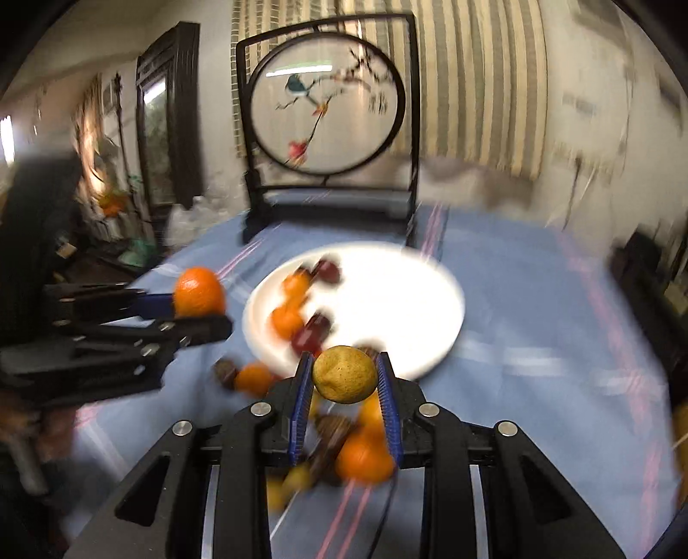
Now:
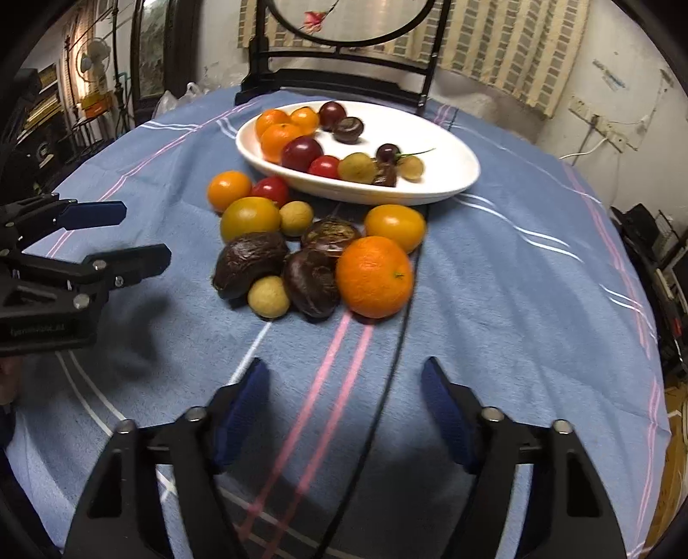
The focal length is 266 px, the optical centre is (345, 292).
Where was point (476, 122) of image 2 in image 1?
[468, 218]
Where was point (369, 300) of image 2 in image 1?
[364, 475]
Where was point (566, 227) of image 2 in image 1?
[559, 326]
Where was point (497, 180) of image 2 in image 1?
[489, 300]
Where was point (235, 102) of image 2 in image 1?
[242, 241]
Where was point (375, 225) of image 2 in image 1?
[368, 414]
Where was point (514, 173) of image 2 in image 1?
[506, 279]
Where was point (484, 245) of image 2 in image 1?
[469, 395]
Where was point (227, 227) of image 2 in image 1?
hidden
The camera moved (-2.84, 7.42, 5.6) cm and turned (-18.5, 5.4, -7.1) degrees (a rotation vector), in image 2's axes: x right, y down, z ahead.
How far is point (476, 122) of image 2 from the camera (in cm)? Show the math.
Match in image 1: (468, 218)
Lens distortion: too large to triangulate
Depth ~ 46.9 cm
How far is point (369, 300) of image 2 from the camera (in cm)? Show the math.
Match in image 1: (364, 475)
Lens distortion: too large to triangulate
Depth ~ 13.2 cm
